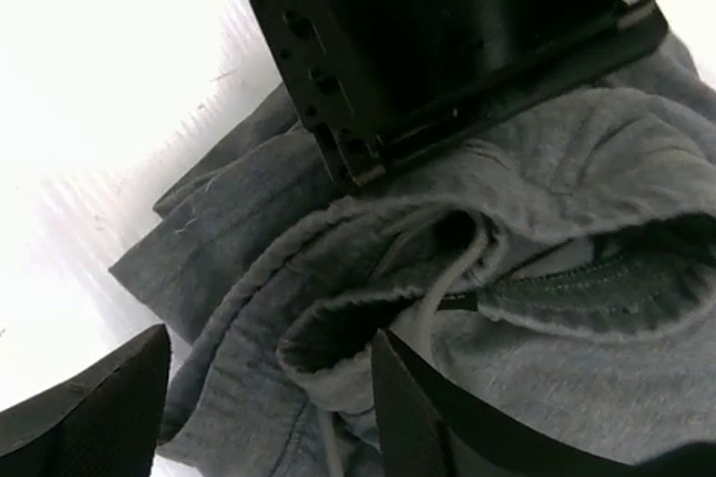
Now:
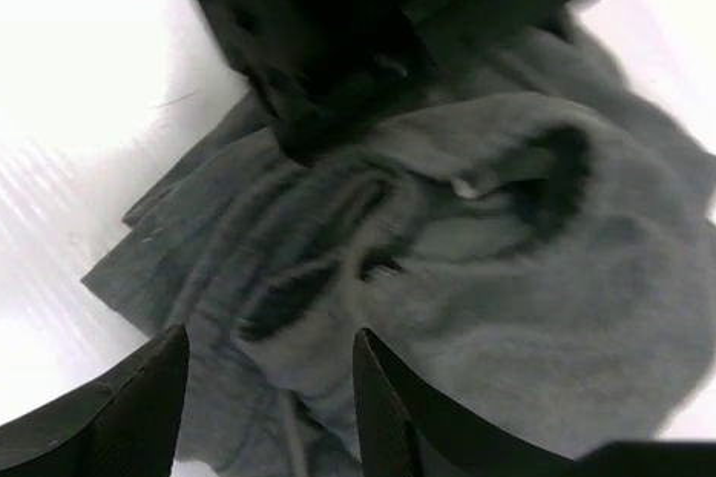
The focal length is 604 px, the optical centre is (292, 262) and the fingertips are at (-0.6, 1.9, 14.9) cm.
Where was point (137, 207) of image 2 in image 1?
[169, 195]
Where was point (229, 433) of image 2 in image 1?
[266, 452]
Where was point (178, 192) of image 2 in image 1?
[215, 183]
